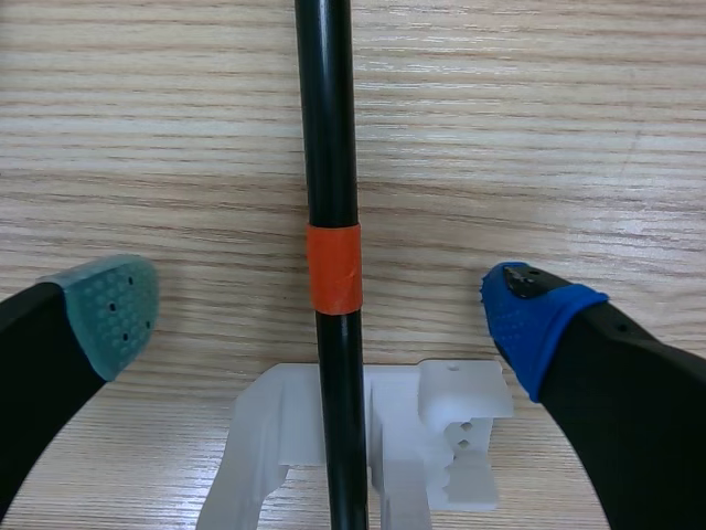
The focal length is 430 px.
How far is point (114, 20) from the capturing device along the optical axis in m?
0.11

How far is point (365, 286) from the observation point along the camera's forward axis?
0.14 metres

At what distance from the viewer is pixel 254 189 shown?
12.4 centimetres

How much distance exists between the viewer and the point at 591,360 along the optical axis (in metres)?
0.08

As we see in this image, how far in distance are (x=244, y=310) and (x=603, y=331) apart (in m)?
0.10

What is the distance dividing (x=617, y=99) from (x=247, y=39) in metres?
0.10

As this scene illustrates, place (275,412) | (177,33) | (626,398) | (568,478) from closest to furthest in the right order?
1. (626,398)
2. (177,33)
3. (275,412)
4. (568,478)

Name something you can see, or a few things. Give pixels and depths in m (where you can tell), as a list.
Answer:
- white cradle [447, 435]
- black charging rod [329, 133]: 0.089 m
- wooden table [551, 133]: 0.116 m

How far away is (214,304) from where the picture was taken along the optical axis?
0.14 meters

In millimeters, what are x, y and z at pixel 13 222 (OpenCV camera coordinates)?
(-105, -12, 129)

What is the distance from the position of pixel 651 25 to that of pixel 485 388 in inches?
4.12

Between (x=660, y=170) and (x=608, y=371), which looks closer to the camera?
(x=608, y=371)

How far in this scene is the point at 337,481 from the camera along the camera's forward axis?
0.394ft

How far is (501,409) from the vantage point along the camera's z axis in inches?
4.88

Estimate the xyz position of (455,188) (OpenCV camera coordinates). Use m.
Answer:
(0.027, -0.021, 0.123)

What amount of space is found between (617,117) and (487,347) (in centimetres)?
7.8

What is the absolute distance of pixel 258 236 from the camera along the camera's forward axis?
130mm

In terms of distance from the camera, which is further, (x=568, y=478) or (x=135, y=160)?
(x=568, y=478)
